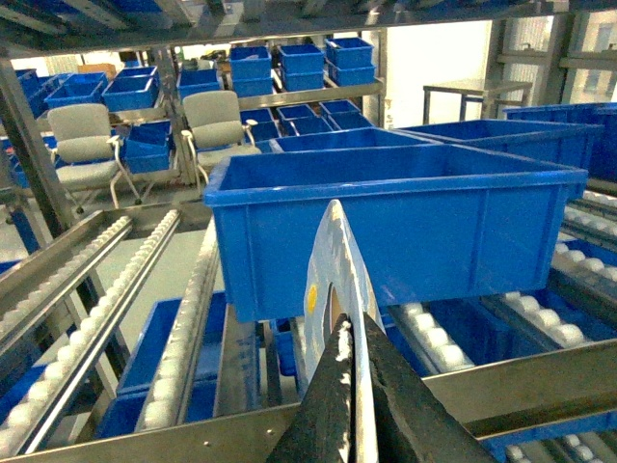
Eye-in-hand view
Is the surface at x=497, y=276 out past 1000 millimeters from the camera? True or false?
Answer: false
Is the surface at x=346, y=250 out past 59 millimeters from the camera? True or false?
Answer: true
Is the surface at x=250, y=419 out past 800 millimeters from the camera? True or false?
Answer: false
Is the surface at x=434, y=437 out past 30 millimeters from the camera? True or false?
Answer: true
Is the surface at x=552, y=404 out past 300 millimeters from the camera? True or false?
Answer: true
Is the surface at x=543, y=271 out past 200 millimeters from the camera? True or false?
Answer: true
